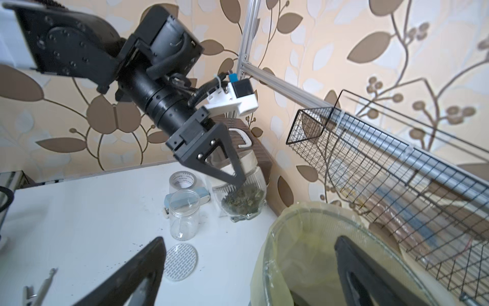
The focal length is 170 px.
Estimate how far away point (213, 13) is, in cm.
64.1
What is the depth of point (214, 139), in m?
0.226
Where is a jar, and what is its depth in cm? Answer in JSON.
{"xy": [184, 204], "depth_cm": 51.6}
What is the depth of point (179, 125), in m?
0.225
